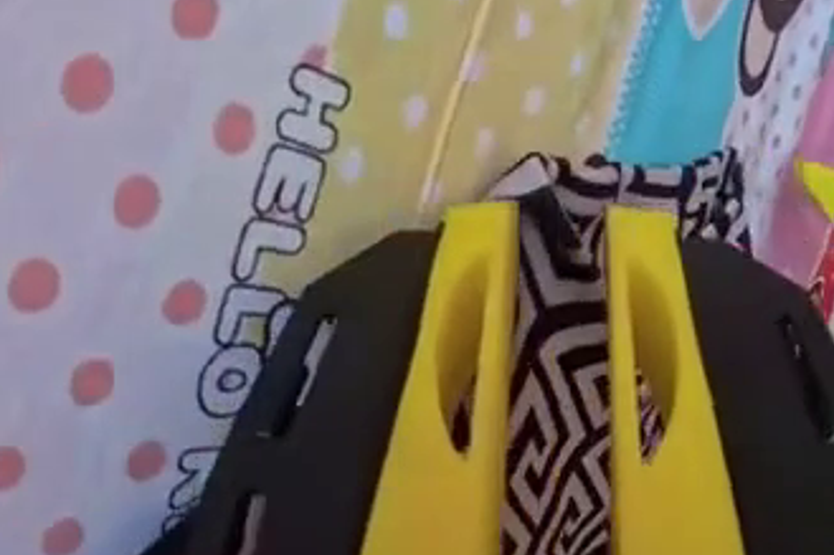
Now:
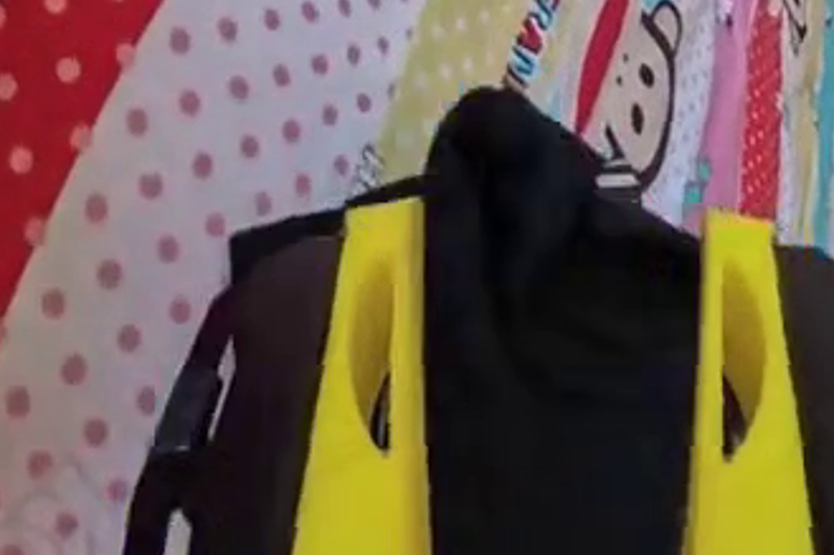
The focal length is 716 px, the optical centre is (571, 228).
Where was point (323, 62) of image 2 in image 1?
out of view
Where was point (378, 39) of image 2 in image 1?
out of view
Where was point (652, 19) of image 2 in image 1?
out of view
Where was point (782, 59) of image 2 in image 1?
out of view
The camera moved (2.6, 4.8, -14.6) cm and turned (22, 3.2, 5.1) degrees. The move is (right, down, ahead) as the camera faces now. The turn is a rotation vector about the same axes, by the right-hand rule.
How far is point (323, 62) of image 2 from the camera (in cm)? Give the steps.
Match in image 1: out of view, so can't triangulate
Depth ~ 22.7 cm
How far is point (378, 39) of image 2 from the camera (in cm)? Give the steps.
Match in image 1: out of view, so can't triangulate
Depth ~ 25.2 cm
